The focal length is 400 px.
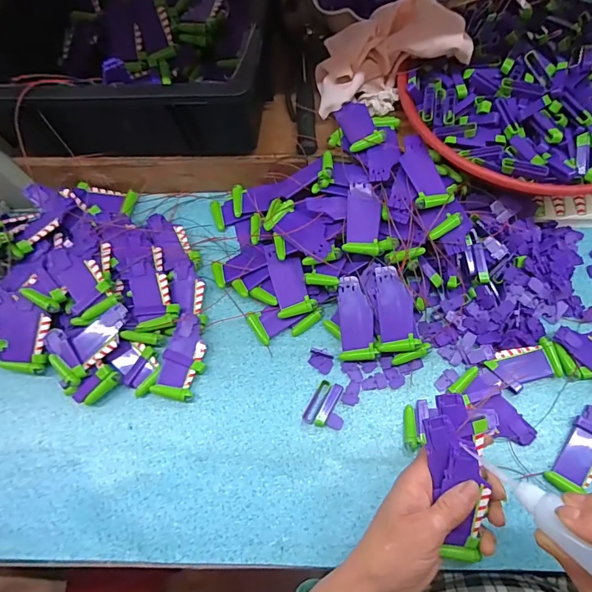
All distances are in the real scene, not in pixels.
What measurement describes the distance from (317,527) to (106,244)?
1.280ft

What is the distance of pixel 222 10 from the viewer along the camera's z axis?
55.0 cm

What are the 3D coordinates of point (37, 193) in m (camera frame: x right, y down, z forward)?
(-0.299, -0.118, 0.542)

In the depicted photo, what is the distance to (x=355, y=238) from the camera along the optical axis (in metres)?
0.425

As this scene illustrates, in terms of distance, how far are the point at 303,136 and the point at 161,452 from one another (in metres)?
0.371

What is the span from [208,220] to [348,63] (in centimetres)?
24.9

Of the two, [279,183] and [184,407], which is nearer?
[184,407]

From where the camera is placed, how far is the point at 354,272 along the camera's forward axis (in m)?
0.430

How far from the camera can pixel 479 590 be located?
0.319 meters

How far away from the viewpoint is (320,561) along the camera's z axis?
0.351 m

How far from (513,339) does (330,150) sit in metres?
0.295

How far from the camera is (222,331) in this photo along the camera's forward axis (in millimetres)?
469

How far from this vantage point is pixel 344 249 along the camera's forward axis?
0.422 metres

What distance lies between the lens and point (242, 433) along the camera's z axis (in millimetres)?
415

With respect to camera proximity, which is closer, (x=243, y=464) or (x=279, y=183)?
(x=243, y=464)

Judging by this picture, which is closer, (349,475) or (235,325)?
(349,475)

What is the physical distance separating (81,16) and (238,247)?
0.352 metres

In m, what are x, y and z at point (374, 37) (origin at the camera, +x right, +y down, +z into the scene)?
(0.093, -0.290, 0.468)

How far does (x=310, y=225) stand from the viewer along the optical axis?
445 millimetres

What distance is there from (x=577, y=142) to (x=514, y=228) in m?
0.106

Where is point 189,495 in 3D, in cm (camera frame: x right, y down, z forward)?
(-10.0, 19.5, 39.8)
